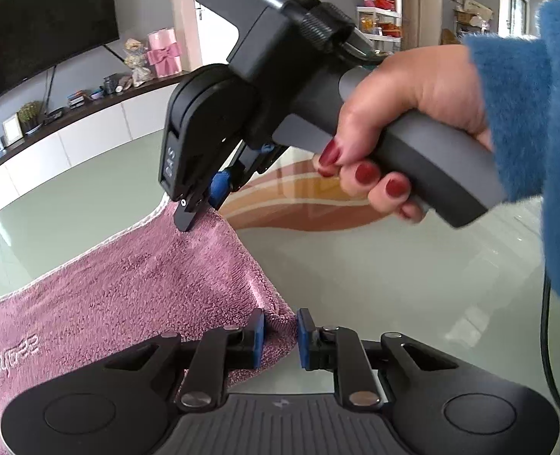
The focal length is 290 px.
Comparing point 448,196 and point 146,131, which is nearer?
point 448,196

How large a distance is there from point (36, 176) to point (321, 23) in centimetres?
164.3

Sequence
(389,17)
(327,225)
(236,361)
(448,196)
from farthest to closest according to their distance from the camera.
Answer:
(389,17) > (327,225) > (448,196) > (236,361)

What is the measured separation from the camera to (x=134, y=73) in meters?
1.318

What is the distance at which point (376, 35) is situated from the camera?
1931mm

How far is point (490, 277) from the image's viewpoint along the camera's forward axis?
0.187 metres

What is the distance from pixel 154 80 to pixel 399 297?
164.6cm

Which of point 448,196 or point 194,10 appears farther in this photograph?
point 194,10

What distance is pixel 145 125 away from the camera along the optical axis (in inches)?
52.77

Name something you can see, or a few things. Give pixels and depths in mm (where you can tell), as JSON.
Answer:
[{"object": "TV", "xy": [30, 34]}, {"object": "pink towel", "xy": [125, 290], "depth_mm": 180}]

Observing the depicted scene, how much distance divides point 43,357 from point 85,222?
178 millimetres

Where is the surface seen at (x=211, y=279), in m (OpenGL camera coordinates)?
(-0.043, -0.032, -0.178)

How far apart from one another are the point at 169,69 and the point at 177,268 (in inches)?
63.00

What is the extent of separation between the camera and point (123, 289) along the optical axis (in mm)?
181

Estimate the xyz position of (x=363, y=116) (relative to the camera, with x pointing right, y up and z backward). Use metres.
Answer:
(0.036, 0.049, -0.116)

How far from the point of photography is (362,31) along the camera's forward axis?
6.476 ft

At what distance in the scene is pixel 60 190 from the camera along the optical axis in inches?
13.82

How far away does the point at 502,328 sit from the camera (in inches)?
5.91
